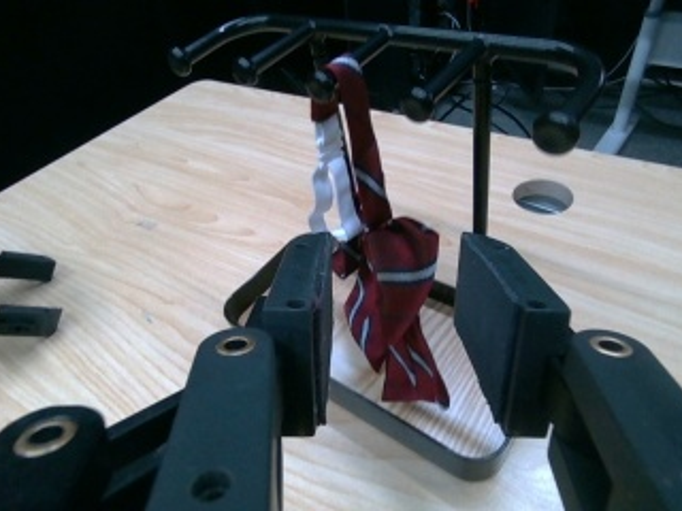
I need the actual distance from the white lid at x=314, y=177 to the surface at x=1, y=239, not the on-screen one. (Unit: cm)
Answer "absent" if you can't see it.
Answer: absent
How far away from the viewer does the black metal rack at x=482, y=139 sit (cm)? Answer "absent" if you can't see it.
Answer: 21
